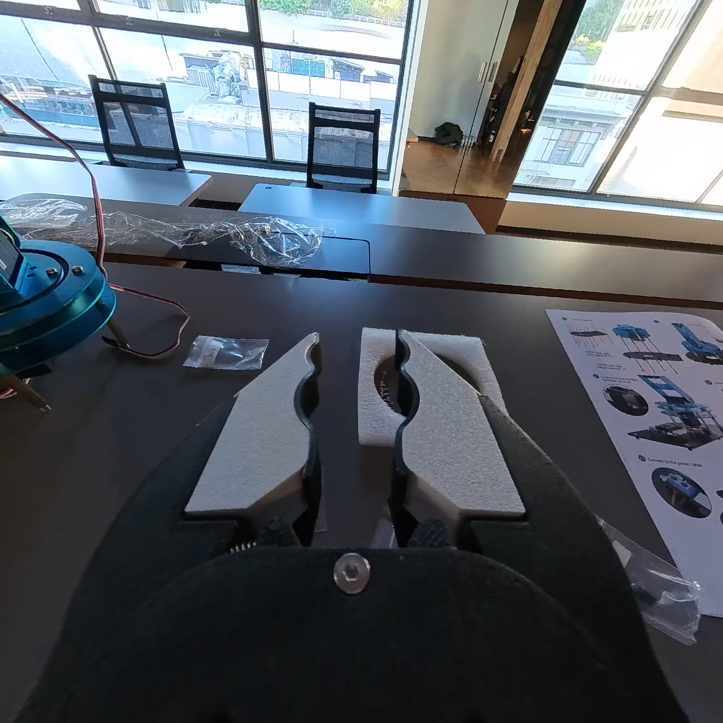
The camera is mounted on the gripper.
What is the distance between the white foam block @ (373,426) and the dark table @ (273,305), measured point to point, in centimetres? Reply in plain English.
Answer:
In the real scene, the white foam block @ (373,426) and the dark table @ (273,305) are separated by 18.4 cm, point to point.
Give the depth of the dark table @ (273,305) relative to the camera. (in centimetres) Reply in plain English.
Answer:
The distance from the camera to the dark table @ (273,305) is 32.6 cm.
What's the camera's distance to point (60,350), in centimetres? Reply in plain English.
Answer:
From where the picture was taken, point (60,350) is about 19.6 cm away.
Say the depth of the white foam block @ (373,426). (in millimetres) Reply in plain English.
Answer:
Along the camera's viewing axis, the white foam block @ (373,426) is 219 mm out.
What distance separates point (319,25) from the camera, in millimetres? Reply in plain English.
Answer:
From the viewpoint of this photo, point (319,25) is 2351 mm away.
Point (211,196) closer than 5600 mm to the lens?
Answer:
yep
